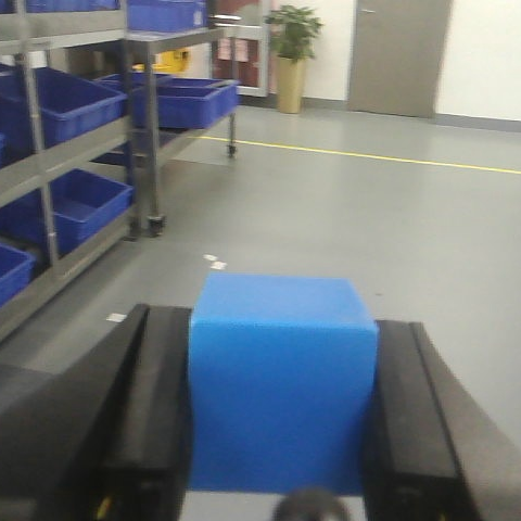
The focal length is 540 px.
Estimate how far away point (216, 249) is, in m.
2.37
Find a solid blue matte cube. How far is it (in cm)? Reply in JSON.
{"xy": [283, 346], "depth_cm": 9.5}
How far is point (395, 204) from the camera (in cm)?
293.9
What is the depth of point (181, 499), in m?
0.10
